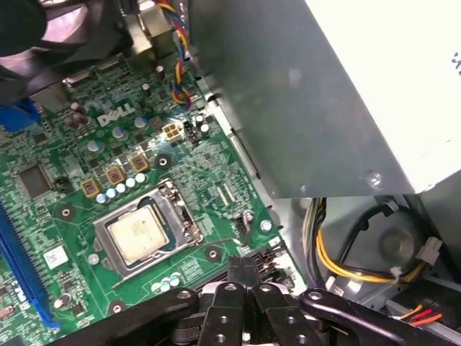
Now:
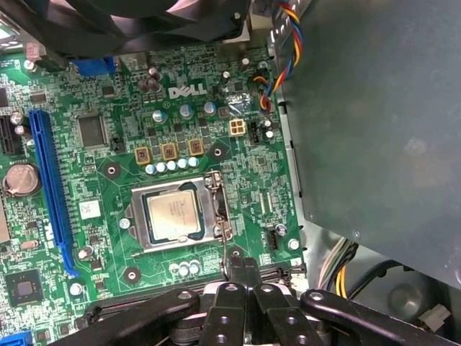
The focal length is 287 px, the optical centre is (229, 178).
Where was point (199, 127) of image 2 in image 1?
[137, 144]
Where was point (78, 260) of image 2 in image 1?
[57, 312]
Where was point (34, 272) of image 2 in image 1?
[17, 338]
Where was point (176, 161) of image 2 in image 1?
[124, 182]
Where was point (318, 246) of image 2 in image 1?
[292, 220]
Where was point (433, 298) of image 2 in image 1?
[423, 233]
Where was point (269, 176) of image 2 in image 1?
[220, 168]
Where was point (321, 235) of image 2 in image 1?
[293, 208]
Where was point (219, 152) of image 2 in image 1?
[164, 161]
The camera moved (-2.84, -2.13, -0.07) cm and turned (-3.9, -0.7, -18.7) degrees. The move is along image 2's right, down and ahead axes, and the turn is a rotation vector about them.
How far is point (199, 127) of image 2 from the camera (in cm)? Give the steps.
Match in image 1: (137, 144)
Lens distortion: small
Without the rotation = (137, 144) rotated by (3.9, 0.7, 18.7) degrees = (159, 97)
Shift in x = 159 − 199 = -40 px
Pixels from centre = 159 − 229 = -70 px
Depth = (focal length × move right − pixels from centre × move ahead) / shift = (287 × (-2.84) − (-70) × (-0.07)) / (-40) = (-815.08 − 4.9) / (-40) = -819.98 / (-40) = 20.5 cm
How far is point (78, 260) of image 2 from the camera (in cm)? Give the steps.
Match in image 1: (57, 312)
Lens distortion: small
Without the rotation = (57, 312) rotated by (3.9, 0.7, 18.7) degrees = (36, 229)
Shift in x = 36 − 78 = -42 px
Pixels from centre = 36 − 229 = -193 px
Depth = (focal length × move right − pixels from centre × move ahead) / shift = (287 × (-2.84) − (-193) × (-0.07)) / (-42) = (-815.08 − 13.51) / (-42) = -828.59 / (-42) = 19.7 cm
